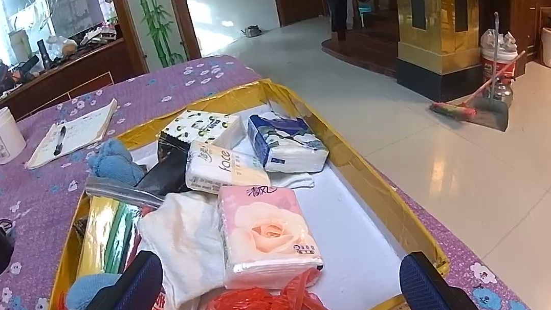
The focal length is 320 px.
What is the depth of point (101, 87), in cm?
115.0
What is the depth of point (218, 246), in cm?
19.5
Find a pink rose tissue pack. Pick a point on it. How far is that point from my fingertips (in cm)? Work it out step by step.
Where the fingertips would meet: at (282, 251), depth ~ 12.9 cm
Pink rose tissue pack: at (269, 244), depth ~ 17.4 cm
Forward = object depth - fingertip depth = 17.4 - 12.9 = 4.5 cm
Right of the fingertips ~ -0.7 cm
Down from the fingertips ~ 0.8 cm
Total distance = sqrt(forward**2 + right**2 + down**2) = sqrt(4.5**2 + (-0.7)**2 + 0.8**2) = 4.6 cm
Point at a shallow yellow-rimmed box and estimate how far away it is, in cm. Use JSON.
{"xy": [366, 182], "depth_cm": 20.7}
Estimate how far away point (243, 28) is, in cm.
449.4
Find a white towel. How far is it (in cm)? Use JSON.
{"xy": [181, 233], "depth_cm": 18.8}
